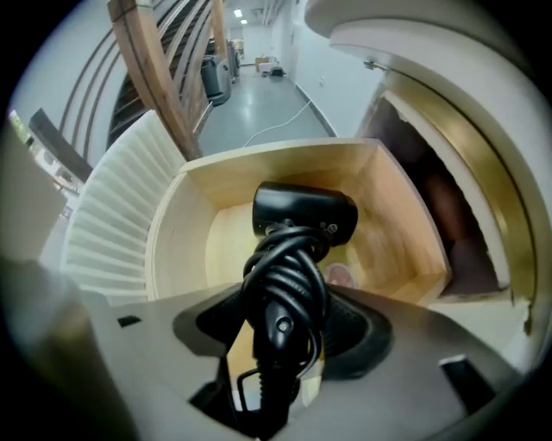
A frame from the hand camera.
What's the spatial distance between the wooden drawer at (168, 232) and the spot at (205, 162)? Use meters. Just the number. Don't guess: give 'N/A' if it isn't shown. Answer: 0.091
